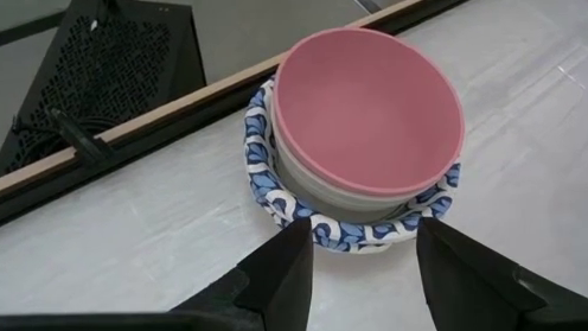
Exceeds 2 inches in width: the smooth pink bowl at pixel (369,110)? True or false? True.
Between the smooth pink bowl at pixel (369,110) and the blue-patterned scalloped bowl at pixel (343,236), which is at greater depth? smooth pink bowl
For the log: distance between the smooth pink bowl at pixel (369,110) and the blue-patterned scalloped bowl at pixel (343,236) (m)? 0.110
